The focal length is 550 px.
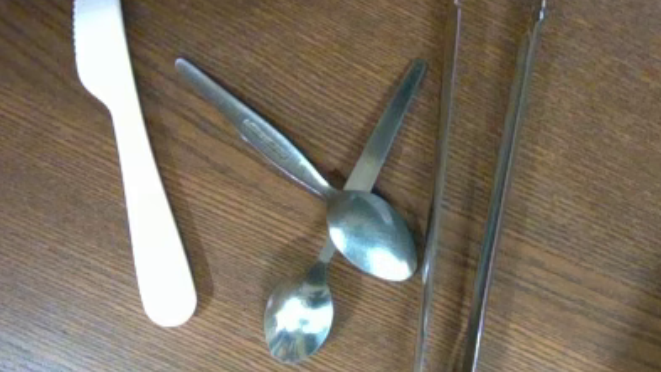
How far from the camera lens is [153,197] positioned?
0.239 meters

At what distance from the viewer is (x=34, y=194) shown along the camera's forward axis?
9.76 inches

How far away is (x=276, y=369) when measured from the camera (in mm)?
229

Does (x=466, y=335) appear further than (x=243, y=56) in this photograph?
No

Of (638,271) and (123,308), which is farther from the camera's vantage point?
(123,308)

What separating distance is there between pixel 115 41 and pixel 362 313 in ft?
0.507

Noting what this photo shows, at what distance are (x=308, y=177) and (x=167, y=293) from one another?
0.246 feet

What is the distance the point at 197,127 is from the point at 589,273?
7.03 inches

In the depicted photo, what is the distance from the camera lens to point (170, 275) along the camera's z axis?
23.4 centimetres

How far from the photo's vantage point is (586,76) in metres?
0.228

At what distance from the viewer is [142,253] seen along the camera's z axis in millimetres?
236

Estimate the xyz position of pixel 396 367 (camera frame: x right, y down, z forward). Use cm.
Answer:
(2.8, 7.6, 22.4)

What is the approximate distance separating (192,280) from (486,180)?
131mm

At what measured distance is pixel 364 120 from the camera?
0.776 feet

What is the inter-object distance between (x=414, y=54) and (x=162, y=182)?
0.394 feet

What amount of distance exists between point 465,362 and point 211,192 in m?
0.129

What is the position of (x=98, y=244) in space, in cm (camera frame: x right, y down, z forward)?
(-9.6, 2.5, 24.3)

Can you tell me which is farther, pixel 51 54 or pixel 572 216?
pixel 51 54

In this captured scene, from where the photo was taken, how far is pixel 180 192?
241 mm

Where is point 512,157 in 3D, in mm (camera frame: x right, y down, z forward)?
(78, -12, 228)

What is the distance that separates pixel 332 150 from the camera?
23.7 cm
